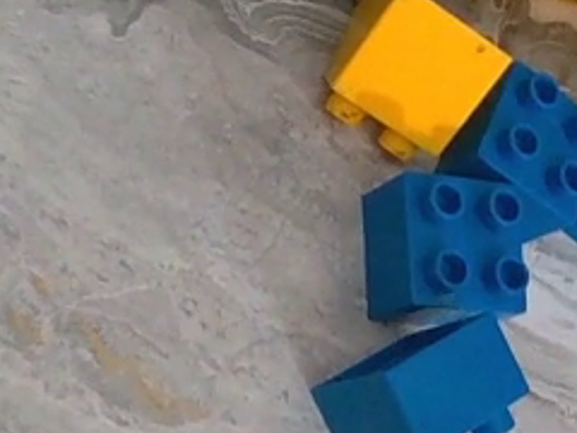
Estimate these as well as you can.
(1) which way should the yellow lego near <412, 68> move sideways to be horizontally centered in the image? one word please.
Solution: left
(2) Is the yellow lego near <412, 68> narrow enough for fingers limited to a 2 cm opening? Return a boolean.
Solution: false
